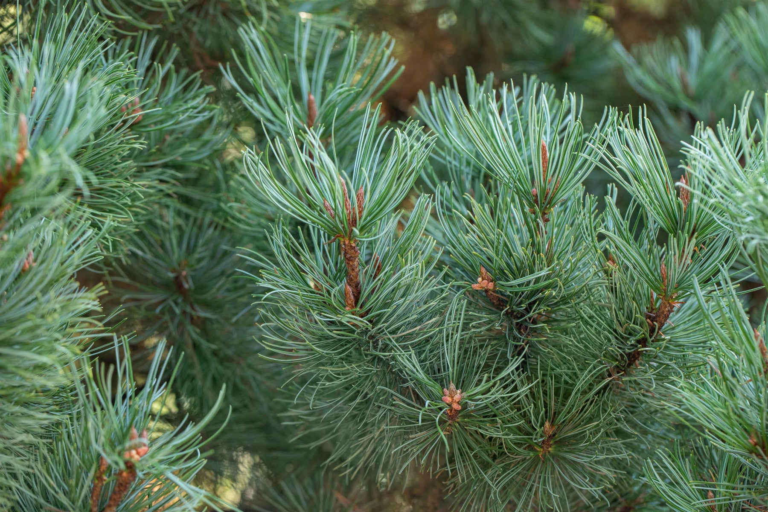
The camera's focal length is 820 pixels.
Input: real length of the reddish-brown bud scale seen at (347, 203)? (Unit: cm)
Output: 2.6
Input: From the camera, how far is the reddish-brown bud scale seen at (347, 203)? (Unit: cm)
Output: 38.2
